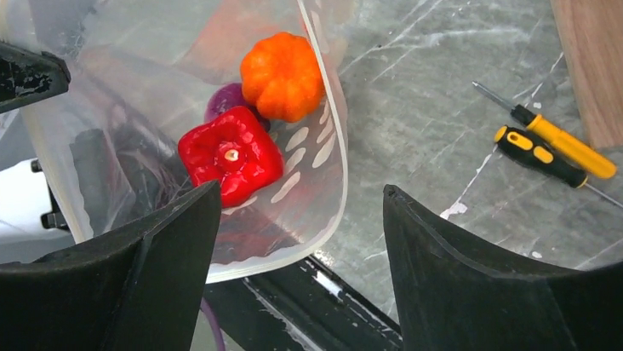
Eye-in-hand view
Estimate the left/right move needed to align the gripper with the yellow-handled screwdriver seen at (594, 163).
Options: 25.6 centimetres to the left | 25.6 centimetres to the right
25.6 centimetres to the right
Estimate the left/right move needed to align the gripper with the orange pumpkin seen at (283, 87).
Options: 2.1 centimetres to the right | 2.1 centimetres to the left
2.1 centimetres to the left
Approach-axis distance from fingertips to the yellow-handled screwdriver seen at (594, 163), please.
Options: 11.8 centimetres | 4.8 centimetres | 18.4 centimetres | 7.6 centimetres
11.8 centimetres
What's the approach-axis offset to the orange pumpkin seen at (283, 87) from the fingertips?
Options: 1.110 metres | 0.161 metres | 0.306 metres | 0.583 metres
0.161 metres
